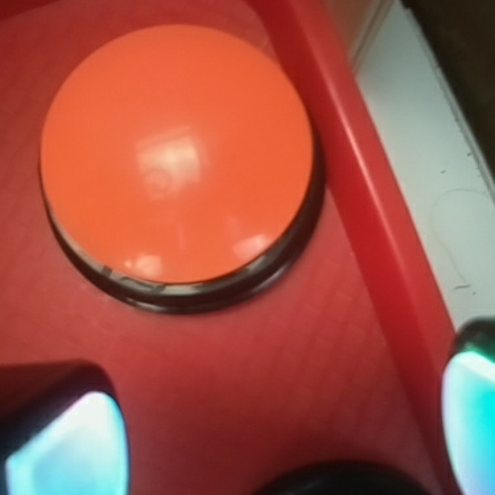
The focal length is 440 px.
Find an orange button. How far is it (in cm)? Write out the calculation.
Position in the image: (176, 145)
Endpoints: (41, 154), (313, 154)
Apparent size = 313 - 41 = 272 px
Physical size ≈ 7.2 cm
Distance from the camera = focal length · physical size / apparent size = 440 · 7.2 / 272 = 11.6 cm
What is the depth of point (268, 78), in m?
0.121
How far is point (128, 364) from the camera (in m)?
0.137
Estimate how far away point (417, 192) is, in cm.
16.2
